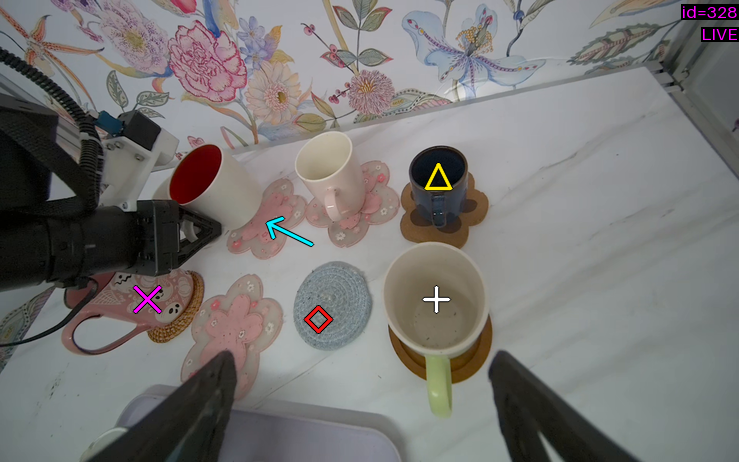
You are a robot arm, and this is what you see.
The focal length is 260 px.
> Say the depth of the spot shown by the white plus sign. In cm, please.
29.0 cm
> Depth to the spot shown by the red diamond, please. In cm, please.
33.4 cm
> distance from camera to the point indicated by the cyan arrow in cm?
45.1 cm
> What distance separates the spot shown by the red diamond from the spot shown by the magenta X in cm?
23.8 cm
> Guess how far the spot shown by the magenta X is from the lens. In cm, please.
35.3 cm
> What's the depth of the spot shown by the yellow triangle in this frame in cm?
33.5 cm
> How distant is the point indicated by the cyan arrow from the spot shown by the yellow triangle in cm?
29.2 cm
